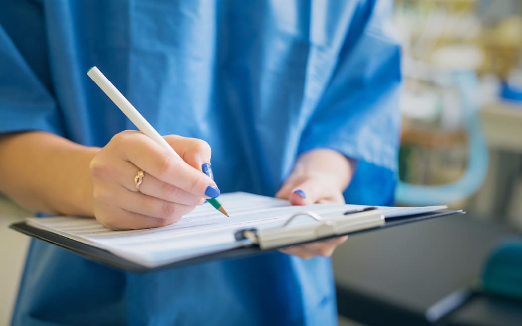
(1) The metal clipboard clip is how far from the camera, in mm? Number only.
Solution: 571
(2) Could you check which is nearer to the camera, the surface at [72, 53] or the white pencil?
Solution: white pencil
(3) Could you estimate how far the white paper form at [187, 230] is from the camera, in mm? Number only.
Solution: 628
(4) Is the clipboard nearer the camera than the surface at [20, 97] is? Reply YES or NO.
Solution: YES
(5) Guess how far the surface at [194, 275] is from the lens. Measure in mm. Number only.
Solution: 818
(6) Camera distance of the surface at [86, 130], in mm? Number only.
Solution: 796
(7) How far is the white paper form at [187, 230] to the white pencil at [137, 119], in mm? Number only.
Solution: 101
